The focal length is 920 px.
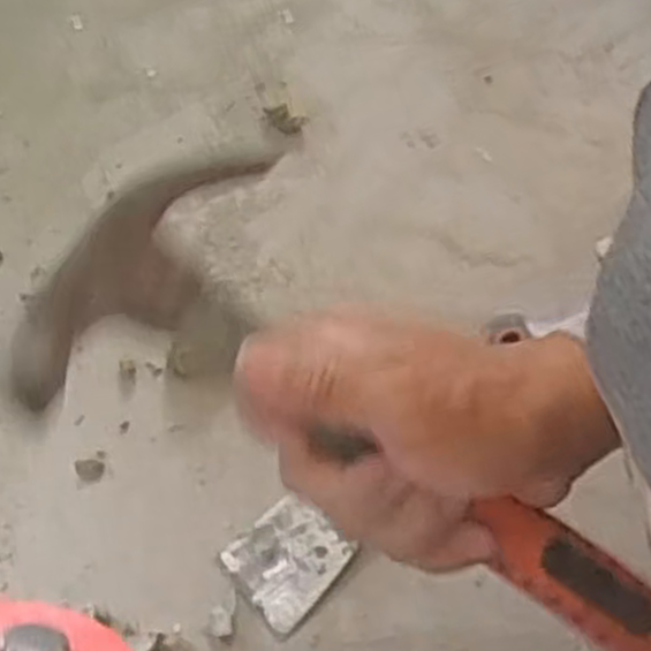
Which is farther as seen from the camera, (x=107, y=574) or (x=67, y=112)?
(x=67, y=112)

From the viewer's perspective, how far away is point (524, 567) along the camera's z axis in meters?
0.351

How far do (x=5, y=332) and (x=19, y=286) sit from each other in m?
0.028

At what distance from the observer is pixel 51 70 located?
575mm

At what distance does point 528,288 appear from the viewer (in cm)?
54.7

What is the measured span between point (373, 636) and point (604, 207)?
282 millimetres

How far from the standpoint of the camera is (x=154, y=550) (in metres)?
0.474

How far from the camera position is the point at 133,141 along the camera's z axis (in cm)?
56.6

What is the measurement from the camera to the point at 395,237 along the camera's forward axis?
55.1 cm

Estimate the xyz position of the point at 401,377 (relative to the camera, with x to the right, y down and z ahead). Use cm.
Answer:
(2.4, 1.6, 31.4)

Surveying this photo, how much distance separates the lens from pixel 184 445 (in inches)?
19.38

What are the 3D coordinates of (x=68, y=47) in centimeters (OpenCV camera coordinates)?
(-17.2, -18.5, 58.2)

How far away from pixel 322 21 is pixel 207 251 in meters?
0.197

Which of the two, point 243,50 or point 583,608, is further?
point 243,50

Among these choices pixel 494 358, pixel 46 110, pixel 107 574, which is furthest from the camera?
pixel 46 110

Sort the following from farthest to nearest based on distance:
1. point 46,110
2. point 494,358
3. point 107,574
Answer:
1. point 46,110
2. point 107,574
3. point 494,358

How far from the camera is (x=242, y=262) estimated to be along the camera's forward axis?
536mm

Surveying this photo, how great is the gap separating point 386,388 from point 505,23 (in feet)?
1.292

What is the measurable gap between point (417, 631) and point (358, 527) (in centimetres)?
15.3

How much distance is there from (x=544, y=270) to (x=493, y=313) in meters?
0.043

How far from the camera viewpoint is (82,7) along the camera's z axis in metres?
0.591

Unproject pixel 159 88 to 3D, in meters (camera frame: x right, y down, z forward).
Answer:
(-0.109, -0.156, 0.585)

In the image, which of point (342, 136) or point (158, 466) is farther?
point (342, 136)
